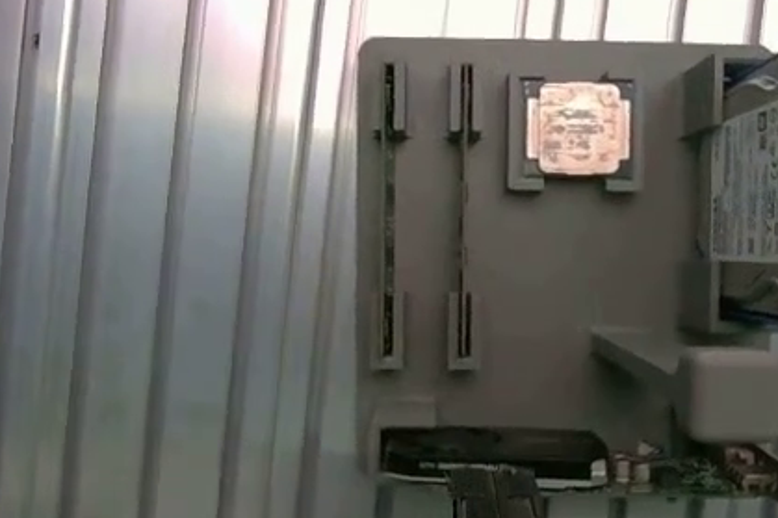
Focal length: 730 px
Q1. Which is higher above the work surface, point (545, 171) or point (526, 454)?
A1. Point (526, 454) is higher.

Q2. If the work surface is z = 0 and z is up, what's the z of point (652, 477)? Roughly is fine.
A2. Its height is 7cm.

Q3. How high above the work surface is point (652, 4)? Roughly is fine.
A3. Its height is 0cm.

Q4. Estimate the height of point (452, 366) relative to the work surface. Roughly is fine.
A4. It's 3cm up.

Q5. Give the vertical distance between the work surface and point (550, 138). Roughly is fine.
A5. It's 2cm up.

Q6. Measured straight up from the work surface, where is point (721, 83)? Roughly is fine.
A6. It's 5cm up.

